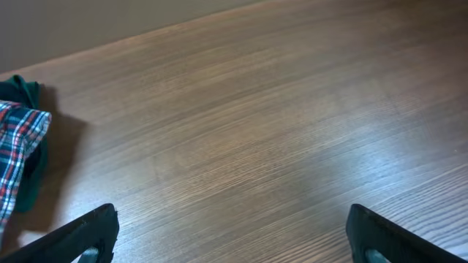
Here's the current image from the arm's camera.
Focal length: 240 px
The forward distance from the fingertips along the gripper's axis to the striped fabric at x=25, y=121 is 10.0 inches.
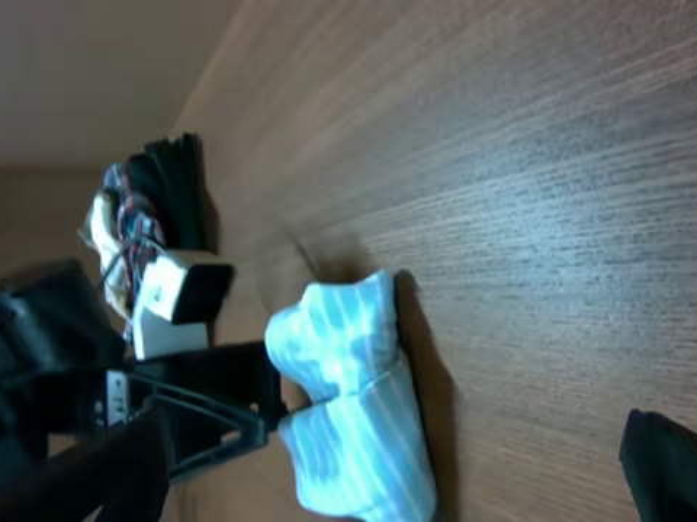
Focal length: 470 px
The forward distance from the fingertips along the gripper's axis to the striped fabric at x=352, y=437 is 4.0 inches.
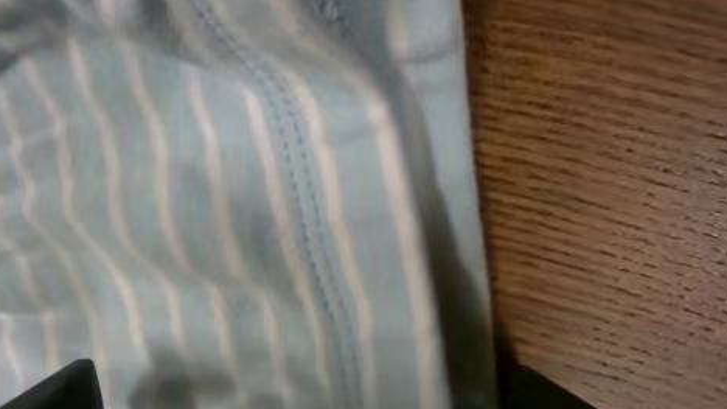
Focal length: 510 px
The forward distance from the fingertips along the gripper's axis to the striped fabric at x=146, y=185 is 0.7 inches.
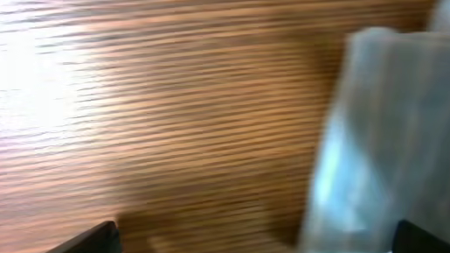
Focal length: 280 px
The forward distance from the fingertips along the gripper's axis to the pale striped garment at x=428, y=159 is 0.7 inches.
